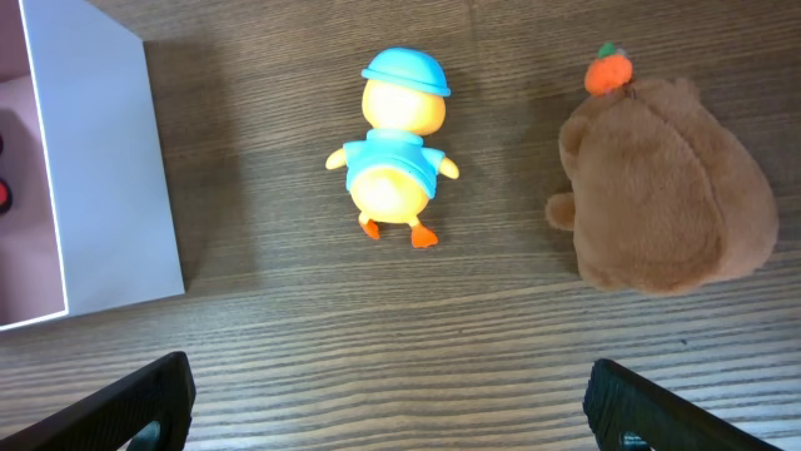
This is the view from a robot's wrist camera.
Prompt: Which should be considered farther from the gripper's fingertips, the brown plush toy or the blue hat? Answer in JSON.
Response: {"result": "blue hat"}

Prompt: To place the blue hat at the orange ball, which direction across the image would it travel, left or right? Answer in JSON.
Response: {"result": "right"}

